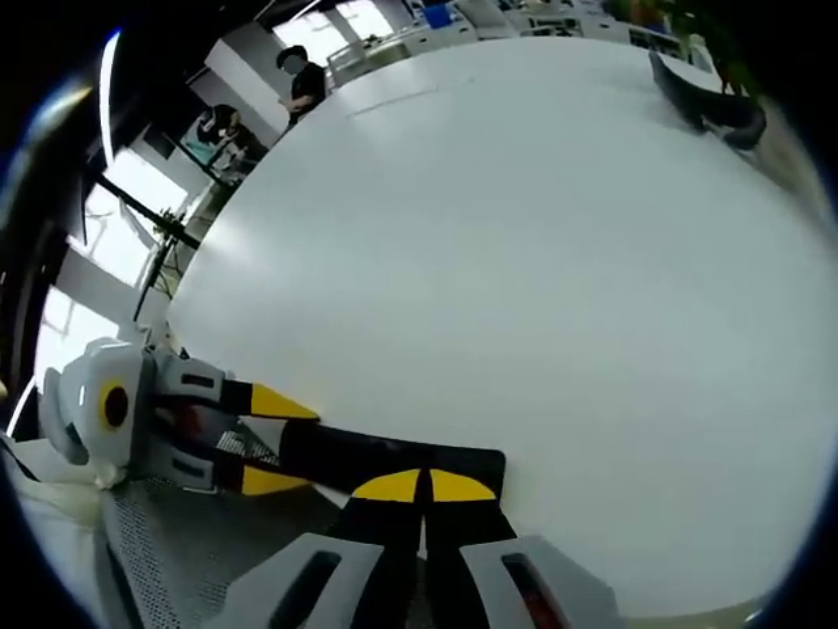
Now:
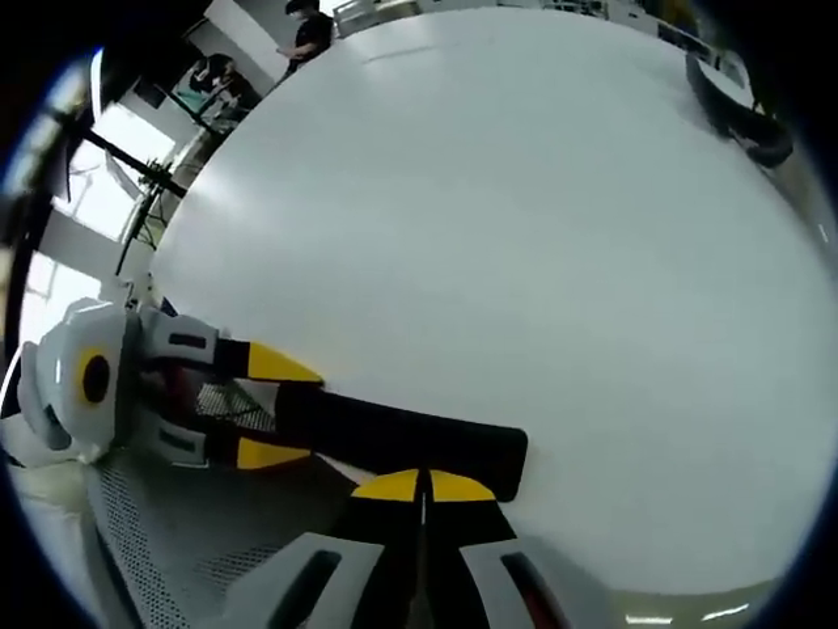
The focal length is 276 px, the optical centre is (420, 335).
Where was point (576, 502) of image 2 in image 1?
[564, 520]
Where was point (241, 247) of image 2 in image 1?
[250, 294]
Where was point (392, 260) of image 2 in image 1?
[379, 301]
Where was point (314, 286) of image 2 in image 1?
[313, 329]
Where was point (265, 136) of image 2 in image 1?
[269, 189]
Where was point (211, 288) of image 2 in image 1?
[223, 333]
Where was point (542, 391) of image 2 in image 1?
[519, 411]
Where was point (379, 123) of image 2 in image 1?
[368, 173]
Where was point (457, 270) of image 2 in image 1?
[436, 306]
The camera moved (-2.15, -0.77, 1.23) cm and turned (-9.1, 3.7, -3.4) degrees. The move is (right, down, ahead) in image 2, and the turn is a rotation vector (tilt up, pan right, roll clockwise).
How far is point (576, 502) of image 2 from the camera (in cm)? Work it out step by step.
Match in image 1: (564, 520)
Lens distortion: too large to triangulate
Depth by eye ~ 10.8 cm
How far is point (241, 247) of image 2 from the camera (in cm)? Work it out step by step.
Match in image 1: (250, 294)
Lens distortion: too large to triangulate
Depth by eye ~ 25.8 cm
